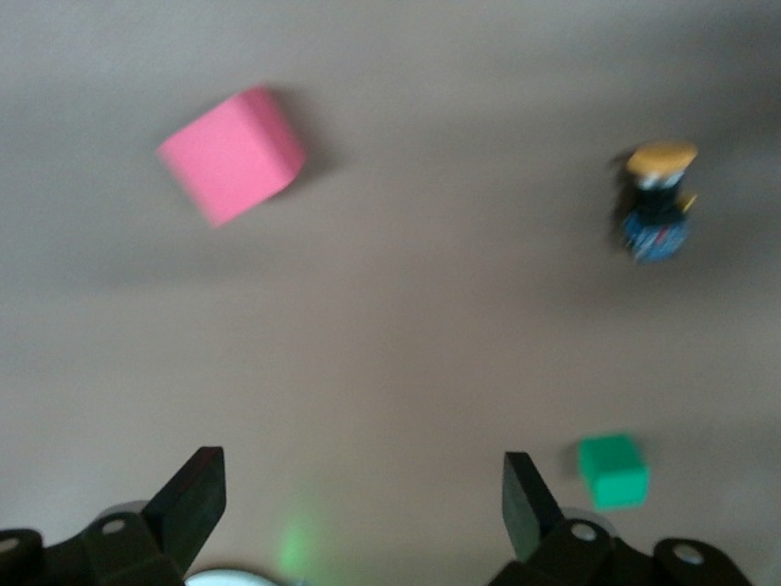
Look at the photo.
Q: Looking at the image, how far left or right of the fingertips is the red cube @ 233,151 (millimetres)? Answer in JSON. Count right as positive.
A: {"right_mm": -87}
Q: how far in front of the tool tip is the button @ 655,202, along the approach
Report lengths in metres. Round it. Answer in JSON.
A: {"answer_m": 0.18}
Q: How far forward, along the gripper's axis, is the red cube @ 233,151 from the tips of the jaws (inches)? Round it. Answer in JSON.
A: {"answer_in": 5}
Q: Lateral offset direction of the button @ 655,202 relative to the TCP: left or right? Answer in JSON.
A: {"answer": "right"}
